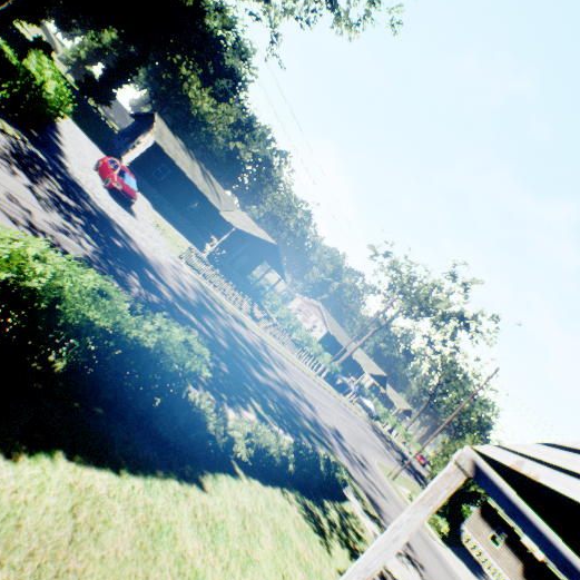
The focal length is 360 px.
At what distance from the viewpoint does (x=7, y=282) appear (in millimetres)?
4990

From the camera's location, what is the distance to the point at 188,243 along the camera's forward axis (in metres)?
35.7

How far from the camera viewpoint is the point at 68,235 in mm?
12021

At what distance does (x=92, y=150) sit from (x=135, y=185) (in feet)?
32.5

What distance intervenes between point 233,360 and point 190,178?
25.6m

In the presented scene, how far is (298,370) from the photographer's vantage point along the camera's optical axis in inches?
1255

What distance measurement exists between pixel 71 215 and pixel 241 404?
9396 millimetres

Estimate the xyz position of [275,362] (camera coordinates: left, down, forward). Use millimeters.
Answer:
(924, 4951, 25326)

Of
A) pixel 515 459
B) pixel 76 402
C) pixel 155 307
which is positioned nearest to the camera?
pixel 515 459

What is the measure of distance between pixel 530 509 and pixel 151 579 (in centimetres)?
528

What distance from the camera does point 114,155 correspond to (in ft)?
124

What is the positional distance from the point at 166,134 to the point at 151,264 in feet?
80.0

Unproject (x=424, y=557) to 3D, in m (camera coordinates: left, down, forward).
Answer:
(-6.77, 13.23, 18.33)

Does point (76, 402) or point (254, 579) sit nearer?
point (76, 402)

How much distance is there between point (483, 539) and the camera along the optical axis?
34.1m

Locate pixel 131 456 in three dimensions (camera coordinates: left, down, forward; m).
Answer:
(2.78, 2.93, 6.76)

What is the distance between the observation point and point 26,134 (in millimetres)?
16703

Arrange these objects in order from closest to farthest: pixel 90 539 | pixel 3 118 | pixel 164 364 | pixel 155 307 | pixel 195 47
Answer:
pixel 90 539, pixel 164 364, pixel 155 307, pixel 3 118, pixel 195 47

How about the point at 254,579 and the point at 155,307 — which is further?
the point at 155,307

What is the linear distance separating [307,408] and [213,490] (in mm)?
15012

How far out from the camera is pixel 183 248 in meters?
30.0

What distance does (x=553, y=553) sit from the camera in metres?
4.75

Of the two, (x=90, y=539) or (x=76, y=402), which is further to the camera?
(x=76, y=402)
